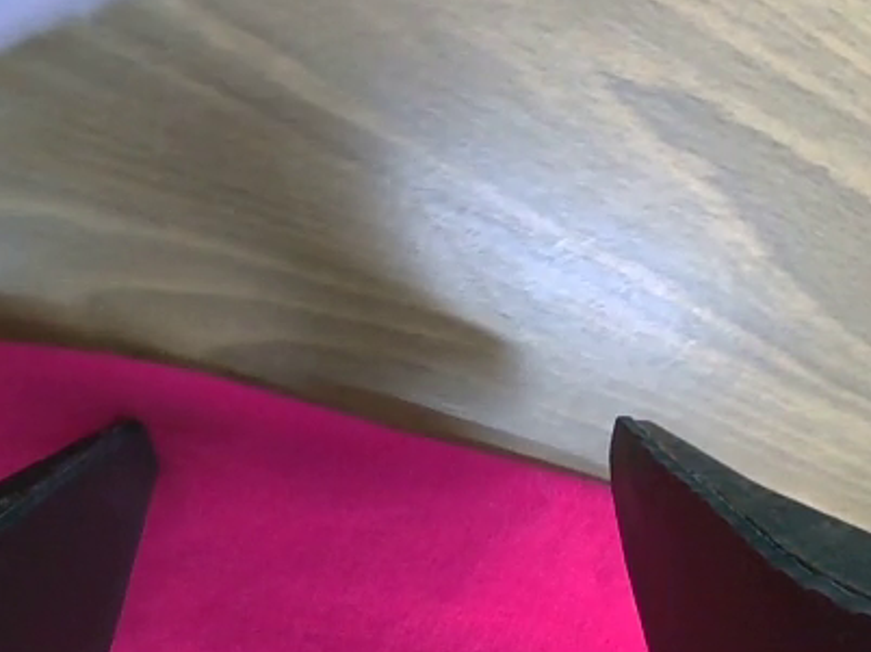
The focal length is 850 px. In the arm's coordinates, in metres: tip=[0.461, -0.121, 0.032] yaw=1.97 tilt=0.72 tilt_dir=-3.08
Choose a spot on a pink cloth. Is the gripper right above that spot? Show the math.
Pink cloth: pixel (380, 646)
Where the gripper would land: (361, 413)
Error right in the picture ≈ 0.003 m
Error up in the picture ≈ -0.051 m
Picture right, in the arm's axes = (cos(yaw), sin(yaw)) = (cos(1.97), sin(1.97)) = (-0.389, 0.921)
Picture up, in the arm's axes = (-sin(yaw), cos(yaw)) = (-0.921, -0.389)
Move = error right × picture right + error up × picture up = 0.003 × (-0.389, 0.921) + (-0.051) × (-0.921, -0.389) = (0.046, 0.023) m
New position = tip + move = (0.461, -0.121) + (0.046, 0.023) = (0.507, -0.098) m
Length of the move = √(0.046² + 0.023²) = 0.051 m
Lined up (within 0.02 m)? 0.051 ≥ 0.02, so no
